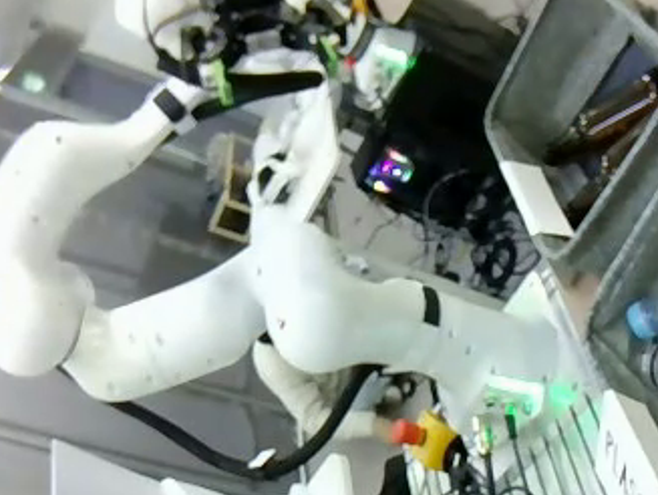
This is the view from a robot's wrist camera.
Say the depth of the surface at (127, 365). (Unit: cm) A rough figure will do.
I'd say 82 centimetres.
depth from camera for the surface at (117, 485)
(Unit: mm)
Looks like 1114 millimetres.
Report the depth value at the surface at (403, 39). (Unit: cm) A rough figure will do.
I'd estimate 177 centimetres.
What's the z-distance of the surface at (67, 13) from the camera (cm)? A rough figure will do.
517 centimetres.
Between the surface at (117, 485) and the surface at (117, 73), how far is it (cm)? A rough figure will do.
I get 452 centimetres.
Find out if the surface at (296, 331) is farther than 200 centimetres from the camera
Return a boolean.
false
